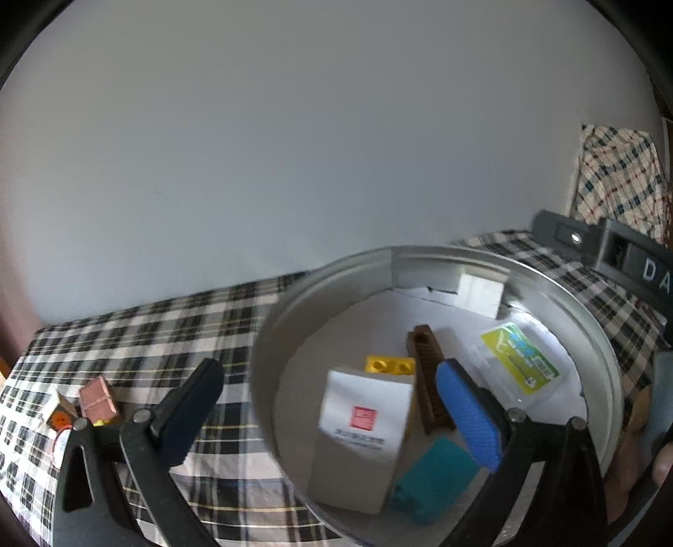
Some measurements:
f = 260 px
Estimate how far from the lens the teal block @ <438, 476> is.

~9.3 cm

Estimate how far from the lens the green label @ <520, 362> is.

~14.6 cm

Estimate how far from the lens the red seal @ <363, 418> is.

~10.7 cm

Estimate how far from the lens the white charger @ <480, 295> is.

~22.2 cm

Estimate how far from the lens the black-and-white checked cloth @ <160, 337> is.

~27.0 cm

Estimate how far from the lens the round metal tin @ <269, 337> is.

~17.9 cm

